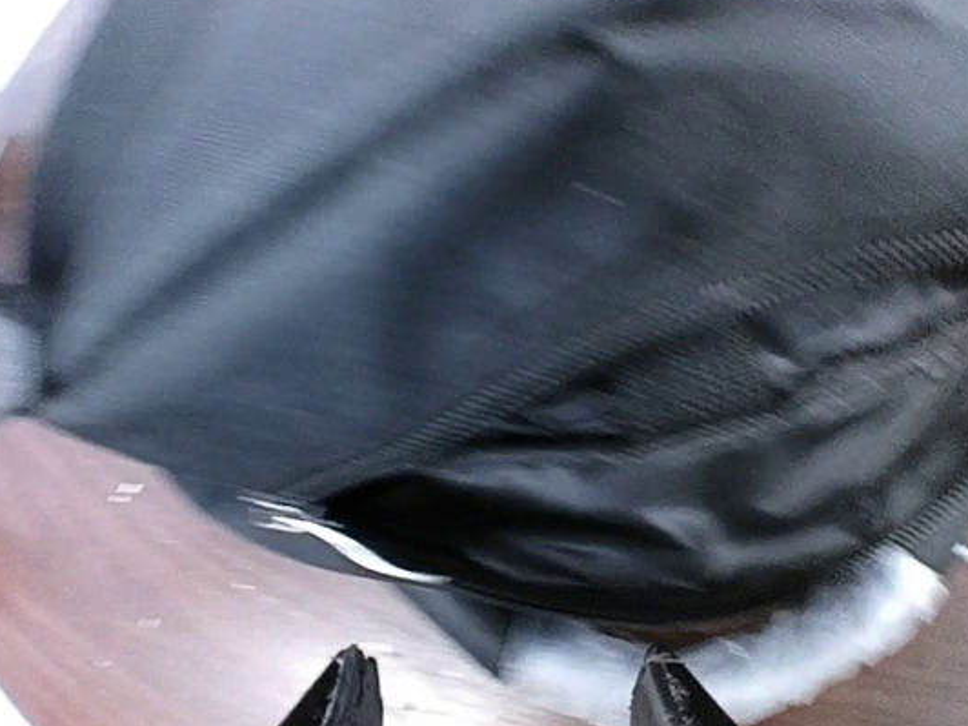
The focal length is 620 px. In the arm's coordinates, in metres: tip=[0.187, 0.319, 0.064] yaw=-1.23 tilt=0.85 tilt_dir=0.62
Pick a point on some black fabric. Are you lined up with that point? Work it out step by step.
Black fabric: at (554, 119)
Spot straight below the gripper: (555, 655)
Offset right in the image ≈ 0.025 m
Offset up in the image ≈ 0.059 m
Image right, in the arm's axes = (cos(yaw), sin(yaw)) = (cos(-1.23), sin(-1.23)) = (0.334, -0.942)
Image up, in the arm's axes = (-sin(yaw), cos(yaw)) = (0.942, 0.334)
Move = offset right · image right + offset up · image up = 0.025 · (0.334, -0.942) + 0.059 · (0.942, 0.334) = (0.064, -0.004) m
Goal = tip + move = (0.187, 0.319) + (0.064, -0.004) = (0.251, 0.315) m
Length of the move = √(0.064² + (-0.004)²) = 0.064 m
Lined up (within 0.02 m)? 0.064 ≥ 0.02, so no
